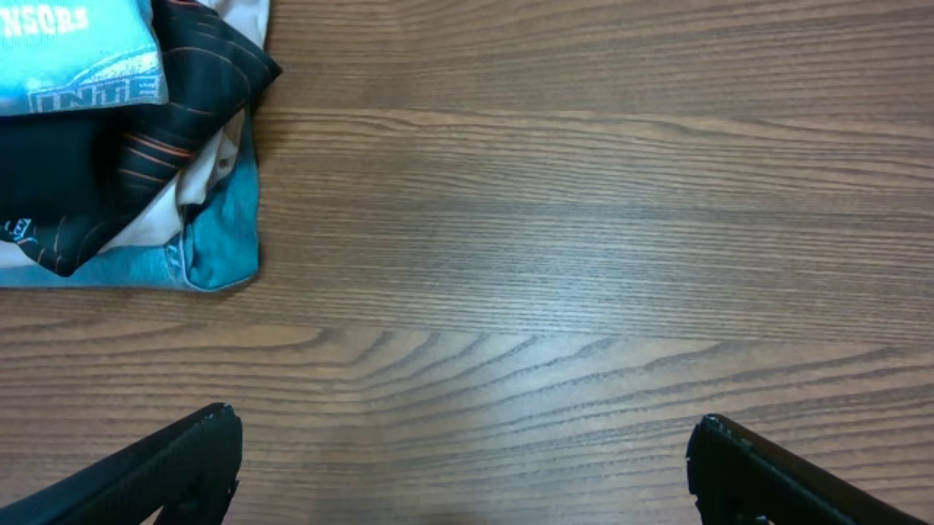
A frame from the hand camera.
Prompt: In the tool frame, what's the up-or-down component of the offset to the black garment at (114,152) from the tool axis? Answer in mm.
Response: 20 up

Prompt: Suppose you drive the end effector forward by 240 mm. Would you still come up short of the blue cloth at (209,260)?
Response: No

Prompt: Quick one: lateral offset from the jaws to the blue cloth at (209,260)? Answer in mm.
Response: 157 to the left

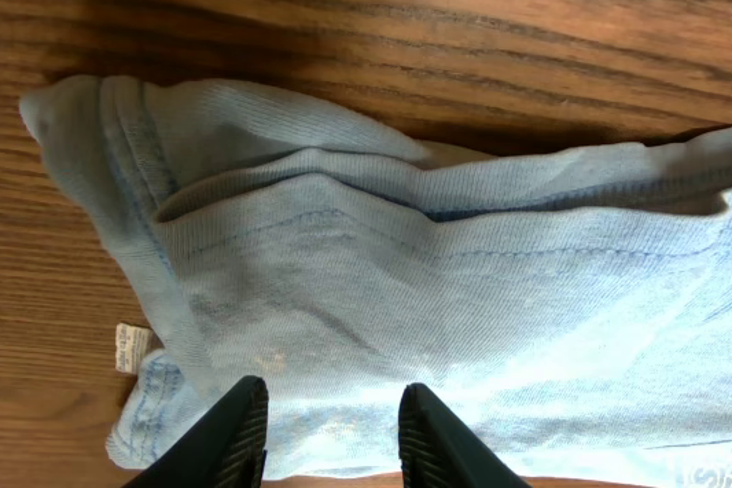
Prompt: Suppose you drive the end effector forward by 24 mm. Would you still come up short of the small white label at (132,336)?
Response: Yes

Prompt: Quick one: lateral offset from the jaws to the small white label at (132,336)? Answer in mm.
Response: 70 to the left

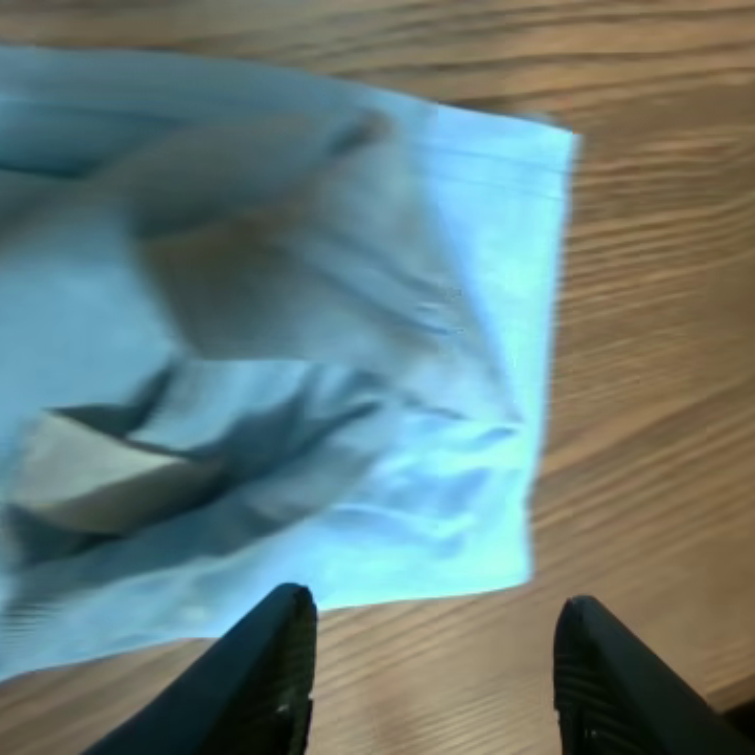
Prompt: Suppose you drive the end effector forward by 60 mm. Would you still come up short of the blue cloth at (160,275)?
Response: Yes

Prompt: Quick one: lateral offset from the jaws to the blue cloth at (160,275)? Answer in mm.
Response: 76 to the left

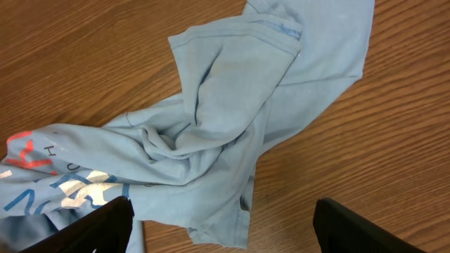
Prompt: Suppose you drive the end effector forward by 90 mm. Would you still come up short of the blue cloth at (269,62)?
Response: Yes

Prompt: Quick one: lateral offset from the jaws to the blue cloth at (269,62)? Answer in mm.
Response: 54 to the right

